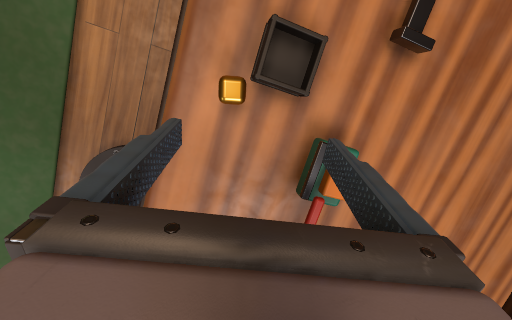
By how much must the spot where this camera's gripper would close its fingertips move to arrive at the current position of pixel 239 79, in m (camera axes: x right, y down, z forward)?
(-0.016, -0.068, 0.036)

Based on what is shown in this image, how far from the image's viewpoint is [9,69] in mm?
941

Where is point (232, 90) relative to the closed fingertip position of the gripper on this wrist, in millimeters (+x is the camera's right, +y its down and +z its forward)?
(-24, -56, 36)

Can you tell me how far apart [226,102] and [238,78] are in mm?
28

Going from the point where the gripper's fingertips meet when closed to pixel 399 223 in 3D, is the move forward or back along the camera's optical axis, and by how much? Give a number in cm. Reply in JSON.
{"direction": "back", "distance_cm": 10.1}

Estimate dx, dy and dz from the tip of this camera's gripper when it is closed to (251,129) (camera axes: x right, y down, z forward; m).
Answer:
(-0.005, -0.025, 0.108)

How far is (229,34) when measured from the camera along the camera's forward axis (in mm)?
280

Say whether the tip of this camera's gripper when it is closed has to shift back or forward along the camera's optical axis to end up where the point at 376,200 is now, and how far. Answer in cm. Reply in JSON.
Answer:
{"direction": "back", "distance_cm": 8.2}

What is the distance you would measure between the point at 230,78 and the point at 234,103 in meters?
0.026

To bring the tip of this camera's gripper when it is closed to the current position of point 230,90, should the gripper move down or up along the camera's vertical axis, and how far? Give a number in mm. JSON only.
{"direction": "up", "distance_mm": 56}

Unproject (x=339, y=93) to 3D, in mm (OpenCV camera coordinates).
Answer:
(116, -93, 323)

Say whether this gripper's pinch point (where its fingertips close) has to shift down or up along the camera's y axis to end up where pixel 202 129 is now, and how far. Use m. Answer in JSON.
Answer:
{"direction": "up", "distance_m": 0.023}

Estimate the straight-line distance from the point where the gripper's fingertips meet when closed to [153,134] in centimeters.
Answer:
8.5

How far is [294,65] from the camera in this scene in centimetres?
29.4

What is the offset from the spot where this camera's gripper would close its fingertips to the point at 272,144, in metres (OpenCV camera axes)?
(0.024, -0.005, 0.118)

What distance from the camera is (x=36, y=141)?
102.7 cm

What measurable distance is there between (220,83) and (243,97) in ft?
0.091

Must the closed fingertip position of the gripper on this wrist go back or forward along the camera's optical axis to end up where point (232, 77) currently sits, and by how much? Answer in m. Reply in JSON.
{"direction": "forward", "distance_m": 0.035}

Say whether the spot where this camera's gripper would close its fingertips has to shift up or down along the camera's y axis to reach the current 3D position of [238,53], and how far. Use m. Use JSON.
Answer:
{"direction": "up", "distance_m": 0.115}

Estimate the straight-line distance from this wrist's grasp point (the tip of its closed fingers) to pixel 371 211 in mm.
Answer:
112
